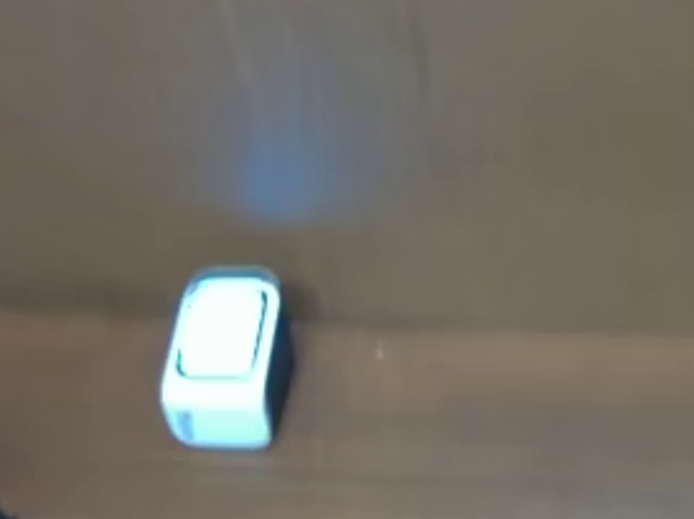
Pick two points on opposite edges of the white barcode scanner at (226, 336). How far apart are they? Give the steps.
Actual span ≈ 15.5 cm
Opposite edges: (226, 268), (226, 449)
Span in the image = 449 - 268 = 181 px
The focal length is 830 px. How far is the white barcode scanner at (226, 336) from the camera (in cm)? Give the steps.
Distance from the camera = focal length * actual span / span in the image = 830 * 15.5 / 181 = 71.1 cm
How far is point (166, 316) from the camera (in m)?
0.841
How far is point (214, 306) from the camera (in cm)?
71.2
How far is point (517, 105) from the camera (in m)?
0.603
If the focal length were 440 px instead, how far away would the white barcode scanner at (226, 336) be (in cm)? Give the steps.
Distance from the camera = focal length * actual span / span in the image = 440 * 15.5 / 181 = 37.7 cm
